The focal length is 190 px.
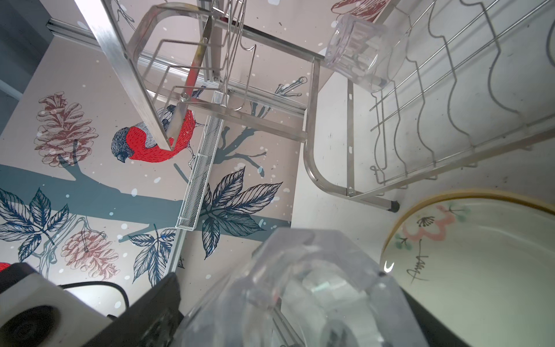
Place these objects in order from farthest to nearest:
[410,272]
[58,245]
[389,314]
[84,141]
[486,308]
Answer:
[84,141] > [58,245] > [410,272] > [486,308] > [389,314]

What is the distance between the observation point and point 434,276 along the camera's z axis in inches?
7.89

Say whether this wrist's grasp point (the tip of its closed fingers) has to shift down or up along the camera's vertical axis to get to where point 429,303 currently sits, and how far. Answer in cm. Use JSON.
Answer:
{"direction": "down", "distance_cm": 7.8}

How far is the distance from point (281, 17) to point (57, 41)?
792 mm

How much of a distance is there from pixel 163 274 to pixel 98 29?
0.706m

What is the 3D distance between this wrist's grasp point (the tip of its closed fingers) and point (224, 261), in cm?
66.5

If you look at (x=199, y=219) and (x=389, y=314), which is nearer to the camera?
(x=389, y=314)

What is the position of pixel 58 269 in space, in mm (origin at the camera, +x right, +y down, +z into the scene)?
(-632, 268, 562)

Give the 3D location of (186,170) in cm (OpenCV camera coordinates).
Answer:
(-33.1, -0.1, 71.4)

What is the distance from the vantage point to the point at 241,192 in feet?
2.461

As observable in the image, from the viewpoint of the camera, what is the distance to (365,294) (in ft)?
0.222

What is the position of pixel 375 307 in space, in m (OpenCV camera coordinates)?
(0.034, 0.043, 0.066)

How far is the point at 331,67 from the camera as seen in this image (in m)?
0.306

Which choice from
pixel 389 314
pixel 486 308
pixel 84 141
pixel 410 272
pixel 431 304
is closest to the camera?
pixel 389 314

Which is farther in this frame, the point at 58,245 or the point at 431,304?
the point at 58,245

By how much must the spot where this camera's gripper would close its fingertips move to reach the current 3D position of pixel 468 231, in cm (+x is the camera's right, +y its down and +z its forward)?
(17.6, 0.2, 8.3)

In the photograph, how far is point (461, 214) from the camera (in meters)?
0.181

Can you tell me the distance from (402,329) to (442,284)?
19.1 cm

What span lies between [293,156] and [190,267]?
547 millimetres

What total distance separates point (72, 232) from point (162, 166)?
0.303 meters

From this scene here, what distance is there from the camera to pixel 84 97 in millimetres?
670

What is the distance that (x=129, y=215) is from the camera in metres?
0.637

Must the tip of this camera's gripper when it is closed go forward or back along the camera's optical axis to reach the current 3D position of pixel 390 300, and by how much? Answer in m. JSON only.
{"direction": "back", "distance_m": 0.029}

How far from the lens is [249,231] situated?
2.385 ft

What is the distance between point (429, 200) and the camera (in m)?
0.206

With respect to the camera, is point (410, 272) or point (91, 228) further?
point (91, 228)

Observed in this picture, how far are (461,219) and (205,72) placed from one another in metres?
0.792
